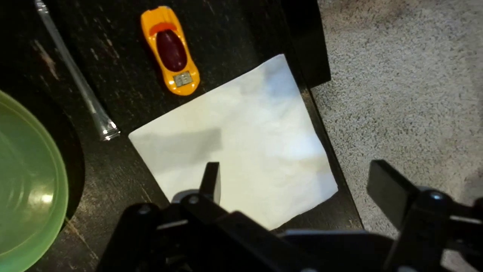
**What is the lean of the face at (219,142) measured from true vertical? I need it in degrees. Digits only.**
89

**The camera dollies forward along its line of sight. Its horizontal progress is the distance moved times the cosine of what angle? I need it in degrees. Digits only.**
74

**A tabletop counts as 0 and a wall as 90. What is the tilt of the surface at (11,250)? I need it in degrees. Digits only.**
16

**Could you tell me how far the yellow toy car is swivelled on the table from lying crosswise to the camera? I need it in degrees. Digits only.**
69

